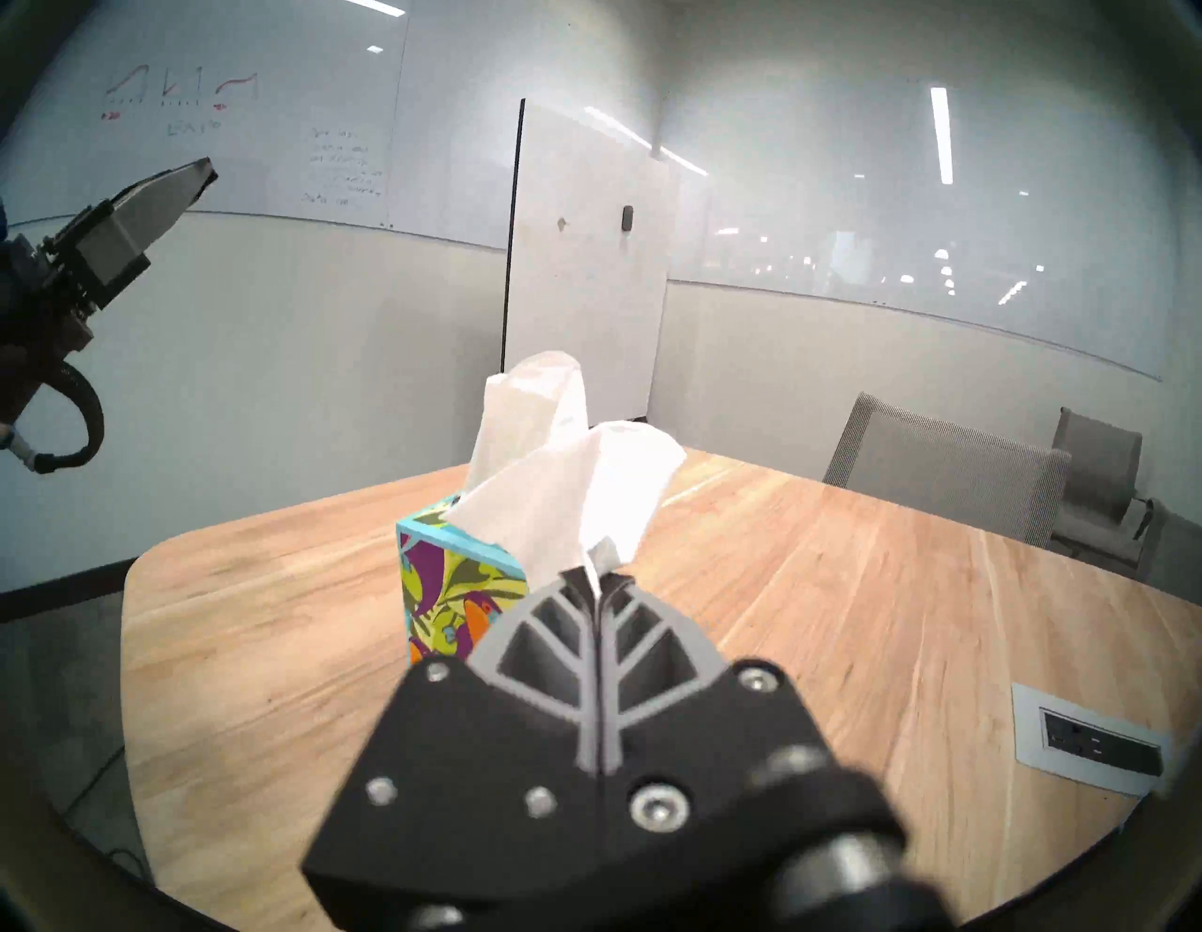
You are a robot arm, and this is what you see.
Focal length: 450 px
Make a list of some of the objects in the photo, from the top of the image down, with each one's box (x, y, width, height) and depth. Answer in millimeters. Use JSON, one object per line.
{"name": "white whiteboard", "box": [502, 102, 174, 321], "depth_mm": 2216}
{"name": "gray mesh chair", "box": [824, 393, 247, 154], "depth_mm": 765}
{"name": "colorful tissue box", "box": [396, 496, 133, 167], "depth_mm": 285}

